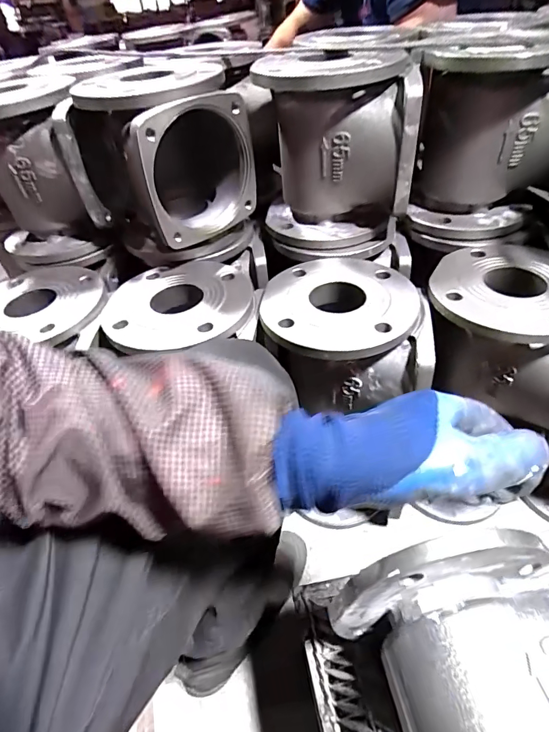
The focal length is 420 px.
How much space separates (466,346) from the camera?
49.6cm

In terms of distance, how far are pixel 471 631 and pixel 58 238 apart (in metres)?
0.664

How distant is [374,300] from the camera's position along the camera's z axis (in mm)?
469

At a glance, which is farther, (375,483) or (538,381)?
(538,381)

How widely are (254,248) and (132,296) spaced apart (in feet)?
0.631

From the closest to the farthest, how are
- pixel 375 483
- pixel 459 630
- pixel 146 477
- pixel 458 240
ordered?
pixel 375 483 → pixel 146 477 → pixel 459 630 → pixel 458 240

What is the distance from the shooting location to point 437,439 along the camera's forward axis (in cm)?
22.4

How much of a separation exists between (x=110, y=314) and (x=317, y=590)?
1.263 feet

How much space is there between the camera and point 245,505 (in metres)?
0.216

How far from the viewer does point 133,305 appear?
513mm

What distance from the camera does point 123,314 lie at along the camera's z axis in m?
0.500

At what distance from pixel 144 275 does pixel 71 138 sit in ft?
0.571

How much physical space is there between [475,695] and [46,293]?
0.593 m

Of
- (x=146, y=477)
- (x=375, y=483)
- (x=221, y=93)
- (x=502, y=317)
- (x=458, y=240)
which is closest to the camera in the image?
(x=375, y=483)

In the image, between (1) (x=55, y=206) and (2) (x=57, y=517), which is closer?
(2) (x=57, y=517)

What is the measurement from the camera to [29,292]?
22.07 inches

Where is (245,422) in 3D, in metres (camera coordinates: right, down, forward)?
(-0.015, 0.030, 0.223)

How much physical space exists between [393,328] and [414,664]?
0.941 feet

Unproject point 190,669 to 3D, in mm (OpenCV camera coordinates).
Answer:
(-101, 365, 509)

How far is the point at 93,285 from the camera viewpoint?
0.564 meters

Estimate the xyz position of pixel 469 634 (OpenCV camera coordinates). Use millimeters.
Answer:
(127, 175, 275)

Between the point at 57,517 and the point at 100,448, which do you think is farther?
the point at 57,517

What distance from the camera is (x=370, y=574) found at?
296 mm
